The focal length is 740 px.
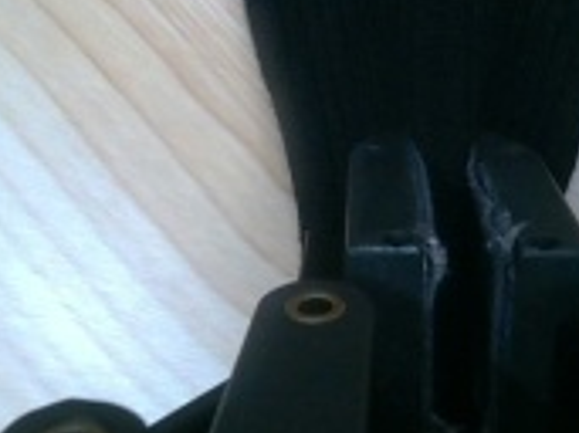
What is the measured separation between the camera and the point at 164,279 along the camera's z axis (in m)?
0.120

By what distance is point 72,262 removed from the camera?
0.123 metres

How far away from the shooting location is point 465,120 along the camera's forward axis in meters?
0.096

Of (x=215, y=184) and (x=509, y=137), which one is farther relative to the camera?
(x=215, y=184)

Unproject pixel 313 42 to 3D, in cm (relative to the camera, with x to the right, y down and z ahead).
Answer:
(0.3, -2.4, 10.1)

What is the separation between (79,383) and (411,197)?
65mm

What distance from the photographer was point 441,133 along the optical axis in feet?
0.314

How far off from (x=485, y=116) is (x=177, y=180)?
5.2cm

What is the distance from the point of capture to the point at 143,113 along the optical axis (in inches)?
4.92

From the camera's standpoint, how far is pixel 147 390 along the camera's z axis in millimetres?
118

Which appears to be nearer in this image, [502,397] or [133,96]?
[502,397]

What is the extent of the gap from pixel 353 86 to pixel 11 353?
0.069 m

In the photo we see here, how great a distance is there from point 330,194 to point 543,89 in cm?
3.2

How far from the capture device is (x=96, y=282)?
122 millimetres

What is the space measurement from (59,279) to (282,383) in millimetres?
70

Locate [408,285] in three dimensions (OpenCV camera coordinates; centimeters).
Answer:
(1.2, 0.7, 7.7)

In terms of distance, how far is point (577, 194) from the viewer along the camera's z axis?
0.110m

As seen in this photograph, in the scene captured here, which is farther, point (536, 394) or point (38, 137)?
point (38, 137)

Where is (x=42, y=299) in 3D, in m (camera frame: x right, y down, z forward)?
(-0.039, 0.013, 0.123)

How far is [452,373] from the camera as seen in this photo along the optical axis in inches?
3.43
